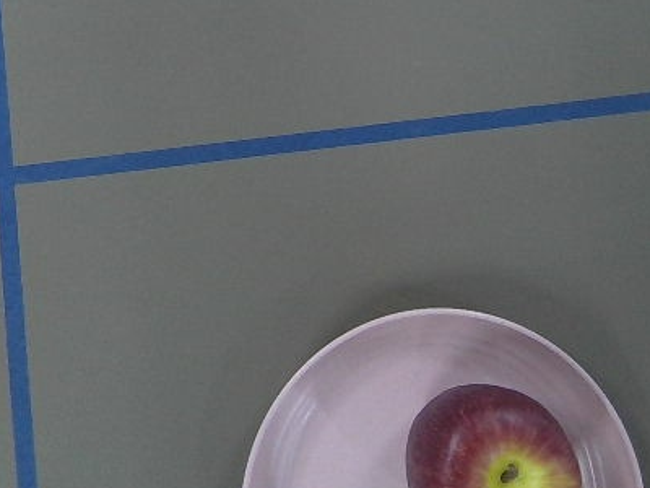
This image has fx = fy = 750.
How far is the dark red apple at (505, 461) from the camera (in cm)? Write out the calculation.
True size ≈ 7.4 cm
Edge pixels: (407, 461), (576, 461)
Size in the image = 576 - 407 = 169 px
Depth = focal length × true size / size in the image = 750 × 7.4 / 169 = 32.8 cm
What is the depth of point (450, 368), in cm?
39.9
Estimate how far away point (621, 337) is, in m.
0.408
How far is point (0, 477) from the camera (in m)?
0.393
